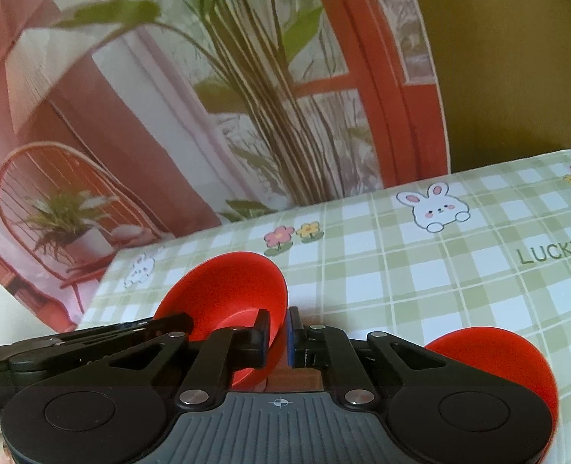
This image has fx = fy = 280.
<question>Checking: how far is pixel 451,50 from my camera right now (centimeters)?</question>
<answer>Somewhere near 26.6 cm.</answer>
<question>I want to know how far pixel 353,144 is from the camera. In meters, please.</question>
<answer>Somewhere near 0.373 m.</answer>
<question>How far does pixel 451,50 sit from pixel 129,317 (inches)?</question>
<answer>The distance is about 23.4 in.</answer>
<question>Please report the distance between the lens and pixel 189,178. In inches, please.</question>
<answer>Around 17.2 in.</answer>
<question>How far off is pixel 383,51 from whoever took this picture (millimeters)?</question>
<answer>279 mm.</answer>
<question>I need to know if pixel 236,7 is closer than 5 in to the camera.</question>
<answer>no</answer>
